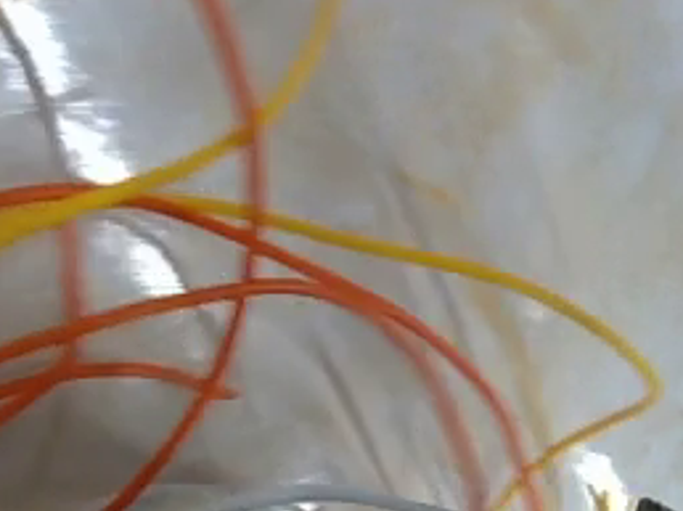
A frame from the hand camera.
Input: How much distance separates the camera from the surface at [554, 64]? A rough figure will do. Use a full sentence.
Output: The camera is separated from the surface at [554, 64] by 7 inches.
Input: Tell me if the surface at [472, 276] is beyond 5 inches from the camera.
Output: yes
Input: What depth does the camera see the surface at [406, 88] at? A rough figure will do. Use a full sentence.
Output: The camera is separated from the surface at [406, 88] by 7 inches.
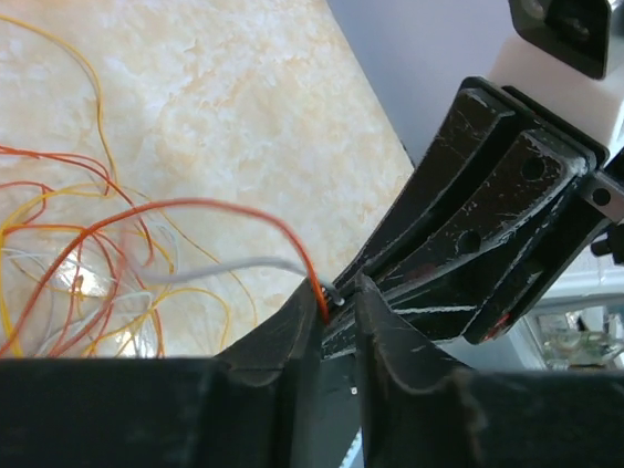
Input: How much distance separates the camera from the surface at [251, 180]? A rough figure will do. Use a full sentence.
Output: The camera is separated from the surface at [251, 180] by 18 inches.
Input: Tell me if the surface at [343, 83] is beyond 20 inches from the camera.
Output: yes
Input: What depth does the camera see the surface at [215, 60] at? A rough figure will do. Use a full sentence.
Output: The camera is separated from the surface at [215, 60] by 18 inches.
